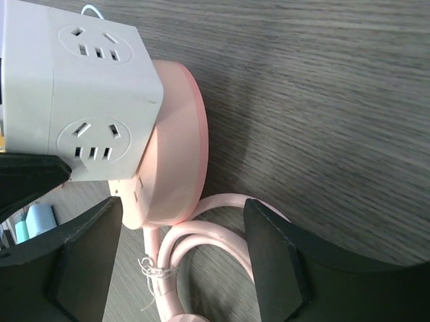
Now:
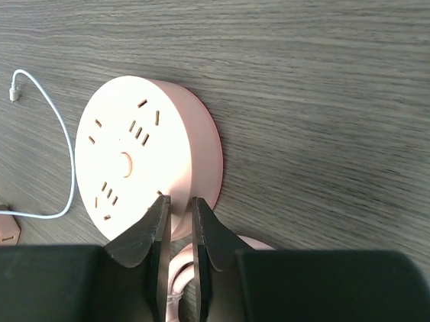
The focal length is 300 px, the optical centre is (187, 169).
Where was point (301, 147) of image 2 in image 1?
[383, 87]
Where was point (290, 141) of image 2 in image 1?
[370, 80]
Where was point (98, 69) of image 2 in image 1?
[164, 4]
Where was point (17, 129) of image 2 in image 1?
hidden
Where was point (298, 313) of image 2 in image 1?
on the gripper
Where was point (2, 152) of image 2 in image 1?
hidden
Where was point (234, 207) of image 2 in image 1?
[288, 155]
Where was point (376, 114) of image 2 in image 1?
out of view
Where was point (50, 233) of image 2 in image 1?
hidden
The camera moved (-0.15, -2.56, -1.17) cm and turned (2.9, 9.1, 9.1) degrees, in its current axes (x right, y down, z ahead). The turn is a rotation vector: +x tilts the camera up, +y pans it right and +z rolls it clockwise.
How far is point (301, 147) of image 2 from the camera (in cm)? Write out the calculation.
Same point in image 1: (383, 87)
Lens distortion: small
Without the rotation = (383, 87) rotated by (-2.9, -9.1, -9.1) degrees = (307, 85)
Parallax in y = 85 - 147 = -62 px
Pixels from centre = 85 - 169 = -84 px
Depth = (focal length · move down - pixels from centre · move ahead) / parallax = (300 · (-2.56) - (-84) · (-1.17)) / (-62) = (-768 - 98.28) / (-62) = -866.28 / (-62) = 14.0 cm
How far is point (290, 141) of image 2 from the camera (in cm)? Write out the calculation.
Same point in image 1: (370, 80)
Lens distortion: small
Without the rotation = (370, 80) rotated by (-2.9, -9.1, -9.1) degrees = (295, 80)
Parallax in y = 80 - 141 = -61 px
Pixels from centre = 80 - 169 = -89 px
Depth = (focal length · move down - pixels from centre · move ahead) / parallax = (300 · (-2.56) - (-89) · (-1.17)) / (-61) = (-768 - 104.13) / (-61) = -872.13 / (-61) = 14.3 cm
